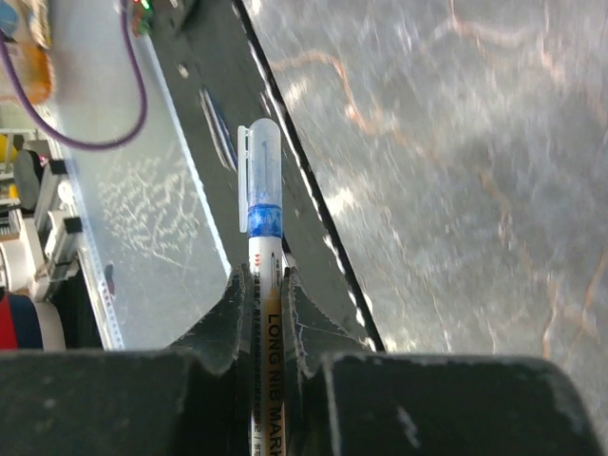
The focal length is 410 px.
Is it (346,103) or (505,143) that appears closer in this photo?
(505,143)

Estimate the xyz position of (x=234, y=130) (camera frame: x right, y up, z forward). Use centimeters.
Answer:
(-5.3, 7.4, 30.9)

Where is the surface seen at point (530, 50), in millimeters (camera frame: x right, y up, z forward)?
(87, 68, 164)

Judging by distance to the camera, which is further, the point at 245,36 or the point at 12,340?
the point at 12,340

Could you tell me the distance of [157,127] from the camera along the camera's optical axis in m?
0.398

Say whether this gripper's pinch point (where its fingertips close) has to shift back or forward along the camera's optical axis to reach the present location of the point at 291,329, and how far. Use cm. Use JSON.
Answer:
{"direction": "back", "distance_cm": 5.9}

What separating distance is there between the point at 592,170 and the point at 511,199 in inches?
1.15

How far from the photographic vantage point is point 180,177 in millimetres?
376

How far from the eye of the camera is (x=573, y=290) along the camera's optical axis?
166mm

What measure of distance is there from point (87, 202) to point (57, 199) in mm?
162

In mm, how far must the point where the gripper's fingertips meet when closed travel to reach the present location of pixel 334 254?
111

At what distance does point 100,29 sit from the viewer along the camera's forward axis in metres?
0.469

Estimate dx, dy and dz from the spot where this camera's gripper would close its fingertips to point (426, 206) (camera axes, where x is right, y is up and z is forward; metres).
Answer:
(0.072, 0.028, 0.057)

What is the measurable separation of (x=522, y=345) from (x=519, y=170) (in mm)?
75

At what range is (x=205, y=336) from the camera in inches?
3.29

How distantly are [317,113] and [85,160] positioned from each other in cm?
47.7

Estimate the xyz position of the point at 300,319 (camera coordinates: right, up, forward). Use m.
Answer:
(-0.001, -0.021, 0.094)

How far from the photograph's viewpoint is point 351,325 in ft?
0.834

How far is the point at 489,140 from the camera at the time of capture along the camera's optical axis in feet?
0.589

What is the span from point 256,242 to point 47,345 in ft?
2.945

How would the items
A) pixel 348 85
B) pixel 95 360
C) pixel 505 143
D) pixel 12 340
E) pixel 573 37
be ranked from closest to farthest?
1. pixel 95 360
2. pixel 573 37
3. pixel 505 143
4. pixel 348 85
5. pixel 12 340

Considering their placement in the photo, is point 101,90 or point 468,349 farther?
point 101,90

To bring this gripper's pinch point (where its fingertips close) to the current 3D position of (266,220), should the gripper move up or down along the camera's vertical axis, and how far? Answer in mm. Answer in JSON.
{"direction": "up", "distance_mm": 20}

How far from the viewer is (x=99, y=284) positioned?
623 millimetres

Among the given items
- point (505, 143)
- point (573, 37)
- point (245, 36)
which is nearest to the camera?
point (573, 37)

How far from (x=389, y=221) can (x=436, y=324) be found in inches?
2.25

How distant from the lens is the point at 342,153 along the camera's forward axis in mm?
238
